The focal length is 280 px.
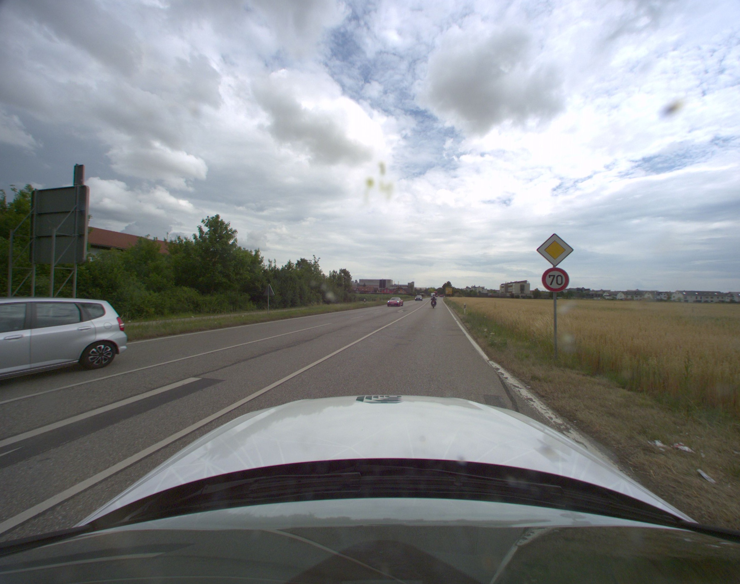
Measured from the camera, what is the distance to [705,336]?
657 centimetres

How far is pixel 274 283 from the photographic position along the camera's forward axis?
1159 inches

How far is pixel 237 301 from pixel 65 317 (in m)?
21.3

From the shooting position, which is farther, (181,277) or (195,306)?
(181,277)

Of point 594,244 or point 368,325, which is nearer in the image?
point 594,244

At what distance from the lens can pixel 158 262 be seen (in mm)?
19655

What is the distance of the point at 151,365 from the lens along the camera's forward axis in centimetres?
592

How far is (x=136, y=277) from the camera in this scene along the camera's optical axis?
59.7ft

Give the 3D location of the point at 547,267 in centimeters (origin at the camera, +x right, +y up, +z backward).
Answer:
(421, 55, -677)

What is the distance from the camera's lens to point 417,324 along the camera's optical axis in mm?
14284

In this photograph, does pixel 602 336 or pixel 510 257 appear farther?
pixel 602 336

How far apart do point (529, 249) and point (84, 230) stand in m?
13.0

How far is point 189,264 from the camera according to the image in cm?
2233

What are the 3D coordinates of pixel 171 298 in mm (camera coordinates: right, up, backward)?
(-14229, -531, -19335)

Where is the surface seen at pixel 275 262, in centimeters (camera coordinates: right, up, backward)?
(-1302, 363, -3598)

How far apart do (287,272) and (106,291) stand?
22.4 metres

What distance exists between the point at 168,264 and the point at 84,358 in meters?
19.3

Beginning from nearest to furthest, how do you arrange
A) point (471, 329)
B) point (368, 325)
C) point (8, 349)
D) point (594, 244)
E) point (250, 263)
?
point (8, 349) < point (594, 244) < point (471, 329) < point (368, 325) < point (250, 263)

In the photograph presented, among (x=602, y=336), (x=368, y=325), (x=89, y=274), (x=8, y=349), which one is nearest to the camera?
(x=8, y=349)

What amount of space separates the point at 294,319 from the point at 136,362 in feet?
34.5

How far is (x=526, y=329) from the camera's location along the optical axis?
33.1 feet

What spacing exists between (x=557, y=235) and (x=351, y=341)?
6457 mm

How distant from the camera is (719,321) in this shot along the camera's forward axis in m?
9.58
